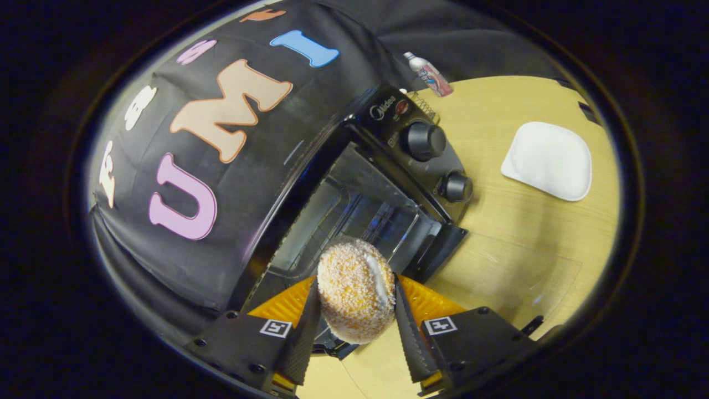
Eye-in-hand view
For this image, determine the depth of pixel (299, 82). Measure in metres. ~0.456 m
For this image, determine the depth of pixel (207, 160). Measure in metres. ~0.399 m
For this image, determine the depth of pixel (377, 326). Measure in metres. ~0.091 m
